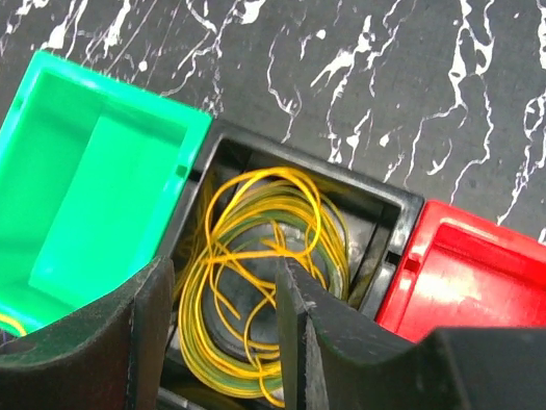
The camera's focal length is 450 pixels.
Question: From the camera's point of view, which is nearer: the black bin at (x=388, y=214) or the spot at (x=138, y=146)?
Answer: the black bin at (x=388, y=214)

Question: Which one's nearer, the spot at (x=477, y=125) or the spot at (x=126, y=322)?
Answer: the spot at (x=126, y=322)

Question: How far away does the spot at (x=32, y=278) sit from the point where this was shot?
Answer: 32.8cm

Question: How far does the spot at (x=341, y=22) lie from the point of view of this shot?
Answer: 33.0cm

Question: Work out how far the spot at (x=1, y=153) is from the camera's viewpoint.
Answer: 25.9cm

